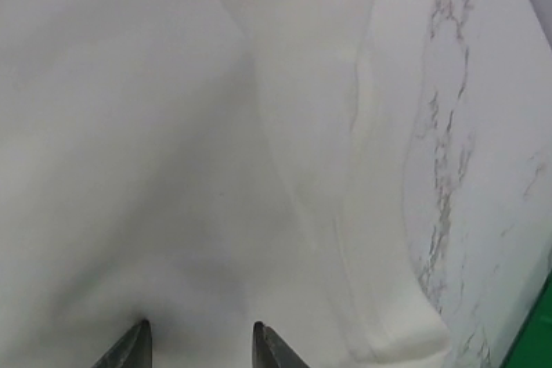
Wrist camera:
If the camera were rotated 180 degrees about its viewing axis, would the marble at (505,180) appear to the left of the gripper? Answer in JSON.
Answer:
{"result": "yes"}
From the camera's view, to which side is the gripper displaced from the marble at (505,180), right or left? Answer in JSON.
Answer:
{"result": "left"}
